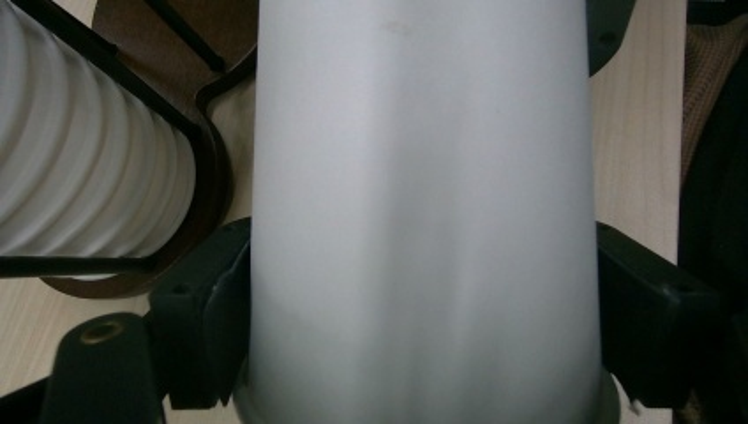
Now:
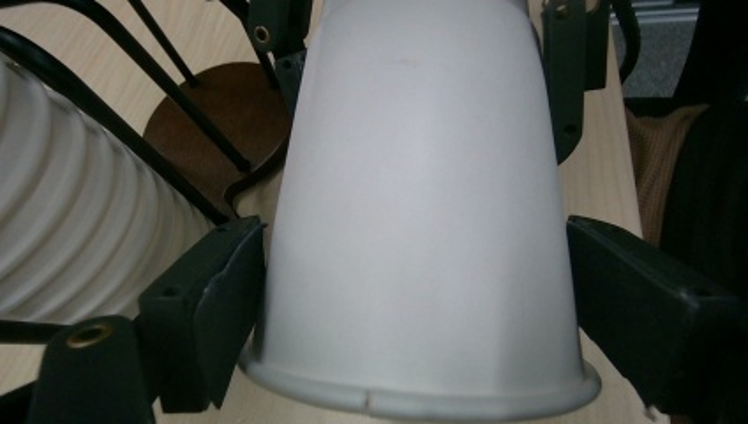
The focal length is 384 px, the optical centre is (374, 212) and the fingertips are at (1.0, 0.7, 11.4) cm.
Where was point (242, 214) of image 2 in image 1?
[218, 125]
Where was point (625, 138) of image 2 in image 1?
[680, 50]
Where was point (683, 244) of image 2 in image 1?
[713, 179]
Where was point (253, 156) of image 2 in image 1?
[227, 53]
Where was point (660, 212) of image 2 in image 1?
[696, 142]
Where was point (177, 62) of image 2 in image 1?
out of view
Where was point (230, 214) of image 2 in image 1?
[202, 124]
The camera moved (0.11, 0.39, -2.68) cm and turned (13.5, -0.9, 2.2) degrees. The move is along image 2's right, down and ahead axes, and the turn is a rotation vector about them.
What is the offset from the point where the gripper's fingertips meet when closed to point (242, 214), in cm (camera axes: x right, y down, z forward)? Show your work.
In image 1: (218, 125)
Lens distortion: small
Without the rotation = (218, 125) rotated by (-13.5, 0.9, -2.2) degrees = (227, 223)
Disparity in x = 227 - 242 = -15 px
Pixels from centre = 227 - 374 = -147 px
Depth = (focal length * move right - pixels from centre * move ahead) / disparity = (384 * 0.11 - (-147) * (-2.68)) / (-15) = (42.24 - 393.96) / (-15) = -351.72 / (-15) = 23.4 cm
Right of the camera = (x - centre x) * depth / focal length = (242 - 374) * 23.4 / 384 = -8.0 cm
Down from the camera = (y - centre y) * depth / focal length = (214 - 212) * 23.4 / 384 = 0.1 cm
Offset = (right, down, depth) - fingertips = (-8.0, 0.1, 23.4) - (1.0, 0.7, 11.4) = (-9.0, -0.6, 12.0) cm
Would closing now pinch that exact spot? no
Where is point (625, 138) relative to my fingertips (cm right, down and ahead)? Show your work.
In image 1: (680, 50)
Lens distortion: small
Without the rotation = (680, 50) rotated by (-13.5, 0.9, -2.2) degrees = (664, 137)
Disparity in x = 664 - 625 = 39 px
Pixels from centre = 664 - 374 = 290 px
Depth = (focal length * move right - pixels from centre * move ahead) / disparity = (384 * 0.11 - 290 * (-2.68)) / 39 = (42.24 - (-777.2)) / 39 = 819.44 / 39 = 21.0 cm
Right of the camera ~ 13.9 cm
Down from the camera ~ -4.1 cm
Offset = (right, down, depth) - fingertips = (13.9, -4.1, 21.0) - (1.0, 0.7, 11.4) = (12.9, -4.8, 9.6) cm
Would closing now pinch that exact spot? no
